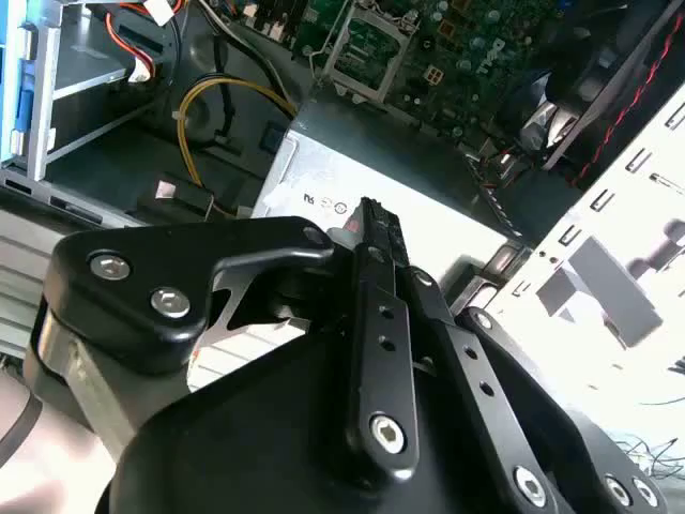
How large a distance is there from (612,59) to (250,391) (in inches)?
9.05

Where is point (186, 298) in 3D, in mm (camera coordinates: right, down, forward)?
(-28, 8, 78)

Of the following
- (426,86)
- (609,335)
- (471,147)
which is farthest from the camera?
(609,335)

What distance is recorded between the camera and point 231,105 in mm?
344

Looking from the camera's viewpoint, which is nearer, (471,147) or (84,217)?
(84,217)

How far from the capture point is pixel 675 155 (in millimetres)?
350

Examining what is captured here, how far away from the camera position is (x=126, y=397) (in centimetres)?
6.9

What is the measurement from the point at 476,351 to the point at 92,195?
255 mm

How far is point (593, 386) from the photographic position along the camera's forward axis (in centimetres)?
50.9

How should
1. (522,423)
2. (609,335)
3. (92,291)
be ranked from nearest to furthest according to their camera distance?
(92,291)
(522,423)
(609,335)

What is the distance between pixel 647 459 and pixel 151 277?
2.528m

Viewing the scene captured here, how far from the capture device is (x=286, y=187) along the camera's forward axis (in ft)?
0.715

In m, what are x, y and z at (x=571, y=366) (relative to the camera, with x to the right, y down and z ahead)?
(0.269, 0.133, 0.492)

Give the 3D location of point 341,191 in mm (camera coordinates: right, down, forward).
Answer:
(0, -32, 217)

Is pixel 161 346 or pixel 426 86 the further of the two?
pixel 426 86

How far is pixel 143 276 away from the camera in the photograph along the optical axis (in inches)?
3.06

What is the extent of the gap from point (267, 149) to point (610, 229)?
0.321 meters

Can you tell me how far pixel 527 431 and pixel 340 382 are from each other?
0.160 feet

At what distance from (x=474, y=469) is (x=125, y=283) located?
0.224 feet

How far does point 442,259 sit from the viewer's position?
0.236m

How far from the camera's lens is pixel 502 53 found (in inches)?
12.07

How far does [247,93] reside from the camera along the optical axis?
339 mm

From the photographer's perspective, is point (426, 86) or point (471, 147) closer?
point (426, 86)
